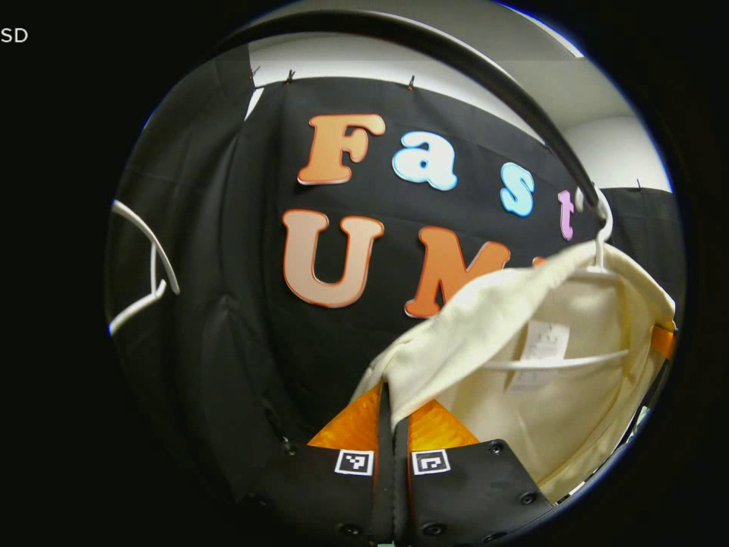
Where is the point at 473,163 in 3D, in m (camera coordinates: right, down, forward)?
(0.366, -0.438, 0.699)

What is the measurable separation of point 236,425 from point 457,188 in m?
1.315

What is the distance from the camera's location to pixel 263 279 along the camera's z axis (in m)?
0.775

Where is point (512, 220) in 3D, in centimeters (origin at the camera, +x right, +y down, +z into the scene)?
(51.3, -21.6, 71.8)

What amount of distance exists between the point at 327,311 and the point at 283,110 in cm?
89.4

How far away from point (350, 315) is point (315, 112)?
84.0 centimetres

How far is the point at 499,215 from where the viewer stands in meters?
0.711

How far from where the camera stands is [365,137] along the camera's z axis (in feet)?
2.265

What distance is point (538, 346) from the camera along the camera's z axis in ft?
0.515

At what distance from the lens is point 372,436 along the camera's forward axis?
0.271ft

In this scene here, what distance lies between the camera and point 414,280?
26.99 inches

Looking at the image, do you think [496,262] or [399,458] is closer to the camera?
[399,458]

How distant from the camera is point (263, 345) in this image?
79.1 centimetres

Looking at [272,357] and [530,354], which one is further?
[272,357]

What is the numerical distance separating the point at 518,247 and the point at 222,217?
1075 millimetres

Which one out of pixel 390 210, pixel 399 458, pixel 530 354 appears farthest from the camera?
pixel 390 210

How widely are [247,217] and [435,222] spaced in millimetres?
640

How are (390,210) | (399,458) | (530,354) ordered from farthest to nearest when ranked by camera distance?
(390,210) > (530,354) > (399,458)

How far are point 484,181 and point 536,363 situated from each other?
2.486ft

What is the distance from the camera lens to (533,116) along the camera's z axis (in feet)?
0.241

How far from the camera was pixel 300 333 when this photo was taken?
737 mm

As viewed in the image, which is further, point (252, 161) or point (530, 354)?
point (252, 161)

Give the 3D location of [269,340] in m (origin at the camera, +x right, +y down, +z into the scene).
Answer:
(-0.343, 0.268, 0.789)
